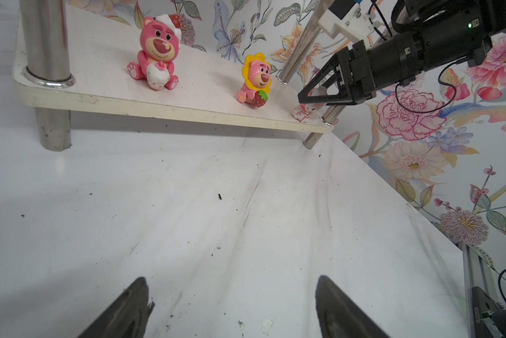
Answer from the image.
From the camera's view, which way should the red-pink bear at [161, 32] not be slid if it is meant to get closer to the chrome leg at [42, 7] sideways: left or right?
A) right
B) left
A
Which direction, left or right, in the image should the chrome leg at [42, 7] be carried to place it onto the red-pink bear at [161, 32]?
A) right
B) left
A
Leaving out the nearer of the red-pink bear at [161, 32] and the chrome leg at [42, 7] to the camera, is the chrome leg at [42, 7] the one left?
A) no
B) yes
A
